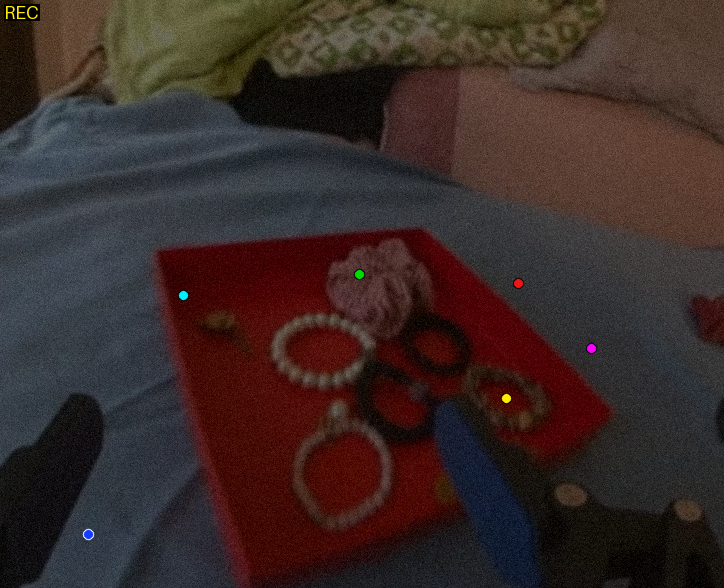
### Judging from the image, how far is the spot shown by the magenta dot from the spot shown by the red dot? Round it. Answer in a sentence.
The real-world distance between the spot shown by the magenta dot and the spot shown by the red dot is approximately 10 cm.

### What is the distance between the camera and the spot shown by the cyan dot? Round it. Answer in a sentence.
From the look of it, the spot shown by the cyan dot is 32 cm from the camera.

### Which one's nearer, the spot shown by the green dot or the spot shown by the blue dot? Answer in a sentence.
Out of the spot shown by the green dot and the spot shown by the blue dot, closest to the camera is the spot shown by the blue dot.

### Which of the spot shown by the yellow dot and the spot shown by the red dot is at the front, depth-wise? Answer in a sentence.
Of the spot shown by the yellow dot and the spot shown by the red dot, nearest the camera position is the spot shown by the yellow dot.

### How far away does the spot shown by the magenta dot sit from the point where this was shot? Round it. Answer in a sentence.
The spot shown by the magenta dot lies at roughly 37 cm from the camera.

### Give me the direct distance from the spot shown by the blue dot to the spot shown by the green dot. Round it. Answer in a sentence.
The segment joining the spot shown by the blue dot and the spot shown by the green dot has a length of 25 cm.

